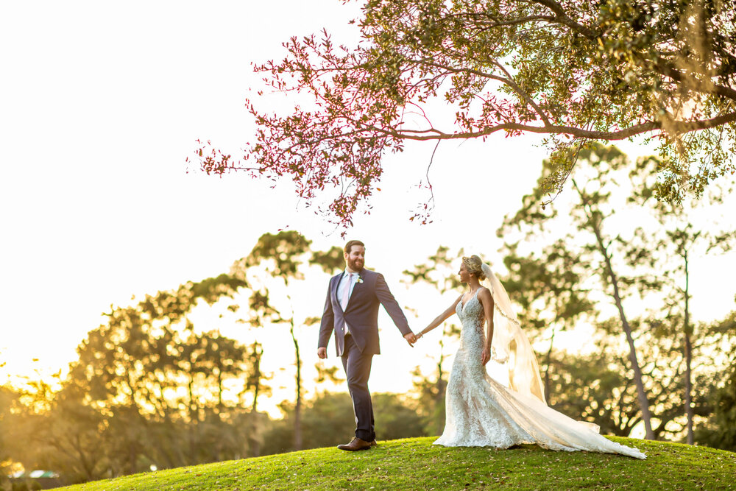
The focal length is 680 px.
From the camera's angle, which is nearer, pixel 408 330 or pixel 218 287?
pixel 408 330

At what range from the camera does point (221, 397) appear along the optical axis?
35.4 meters

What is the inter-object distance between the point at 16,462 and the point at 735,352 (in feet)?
110

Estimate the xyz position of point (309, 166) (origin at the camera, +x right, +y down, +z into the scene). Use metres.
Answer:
(-0.70, -0.94, 8.11)

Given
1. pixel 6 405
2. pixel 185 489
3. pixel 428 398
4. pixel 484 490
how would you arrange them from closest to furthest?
pixel 484 490 < pixel 185 489 < pixel 6 405 < pixel 428 398

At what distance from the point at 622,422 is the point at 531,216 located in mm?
14435

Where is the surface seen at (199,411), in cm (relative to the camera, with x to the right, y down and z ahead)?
(-897, 880, 3591)

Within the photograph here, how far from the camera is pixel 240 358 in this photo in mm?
34469

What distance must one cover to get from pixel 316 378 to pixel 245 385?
376cm

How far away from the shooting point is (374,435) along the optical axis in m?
9.73

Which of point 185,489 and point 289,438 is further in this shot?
point 289,438

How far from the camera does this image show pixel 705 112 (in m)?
7.50

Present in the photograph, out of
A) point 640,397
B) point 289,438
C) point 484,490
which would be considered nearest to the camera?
point 484,490

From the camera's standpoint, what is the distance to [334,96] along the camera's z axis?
8102mm

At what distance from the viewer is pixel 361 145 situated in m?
8.05

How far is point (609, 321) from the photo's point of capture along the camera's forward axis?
3166cm

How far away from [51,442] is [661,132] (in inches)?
1354

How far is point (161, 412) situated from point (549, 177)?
104ft

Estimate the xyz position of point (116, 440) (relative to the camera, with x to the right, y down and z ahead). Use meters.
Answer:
(-13.04, 10.12, 35.06)

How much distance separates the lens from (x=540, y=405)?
9031mm

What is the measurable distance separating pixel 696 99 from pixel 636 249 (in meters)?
22.3

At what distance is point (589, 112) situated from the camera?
809cm
